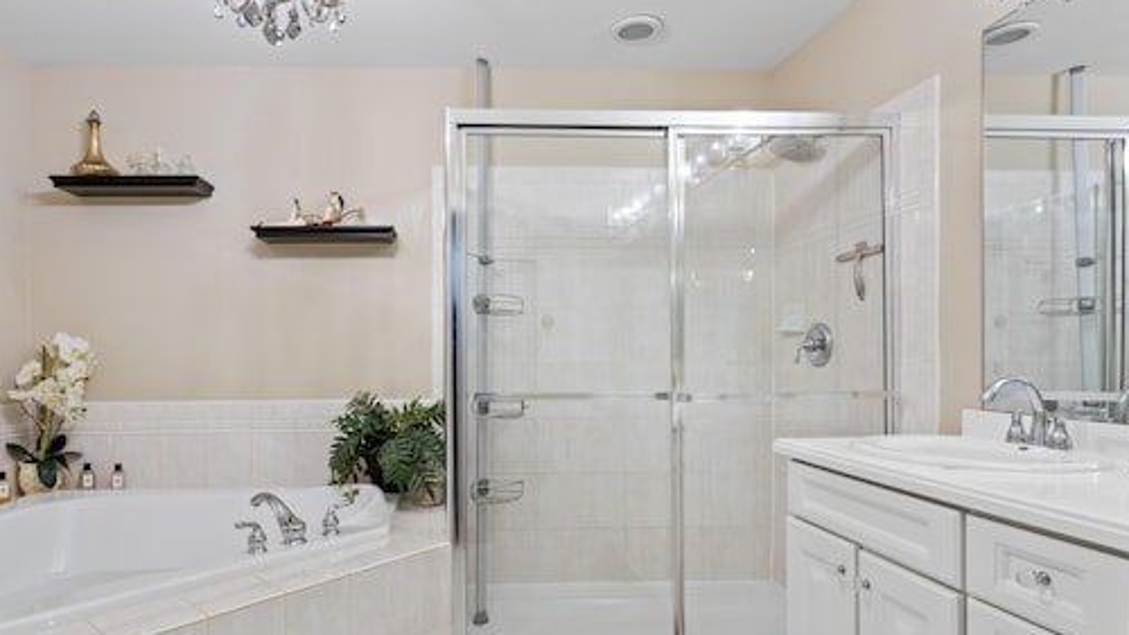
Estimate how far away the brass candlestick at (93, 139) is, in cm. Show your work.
Edges: (93, 110), (93, 177)
True size: about 27.2 cm
Size in pixels = 177 - 110 = 67 px
Focal length: about 650 px
Depth = focal length * true size / size in pixels = 650 * 27.2 / 67 = 263.9 cm
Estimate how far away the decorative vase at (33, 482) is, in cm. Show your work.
Edges: (15, 479), (69, 479)
True size: about 21.4 cm
Size in pixels = 69 - 15 = 54 px
Depth = focal length * true size / size in pixels = 650 * 21.4 / 54 = 257.6 cm
